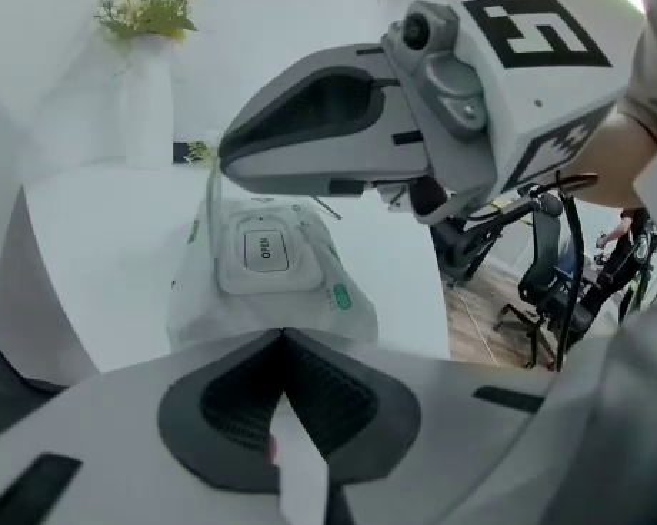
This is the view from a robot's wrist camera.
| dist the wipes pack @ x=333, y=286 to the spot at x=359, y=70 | 132 millimetres |
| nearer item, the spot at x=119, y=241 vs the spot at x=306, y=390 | the spot at x=306, y=390 |
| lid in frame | yes |
